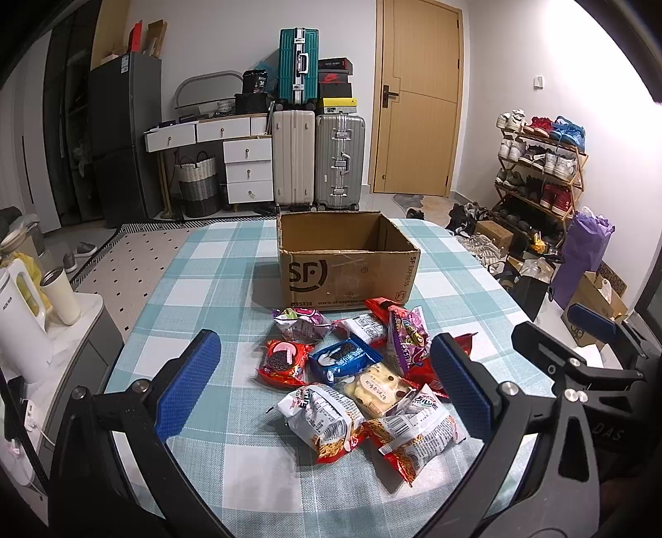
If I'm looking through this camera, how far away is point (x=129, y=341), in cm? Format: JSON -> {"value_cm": 34.9}
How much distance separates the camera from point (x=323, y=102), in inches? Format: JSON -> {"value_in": 73.0}
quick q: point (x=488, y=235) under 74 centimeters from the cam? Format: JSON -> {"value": false}
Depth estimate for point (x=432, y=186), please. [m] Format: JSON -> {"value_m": 3.090}
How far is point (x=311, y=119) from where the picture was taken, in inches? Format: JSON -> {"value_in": 70.3}
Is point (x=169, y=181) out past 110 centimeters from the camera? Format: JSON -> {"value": true}
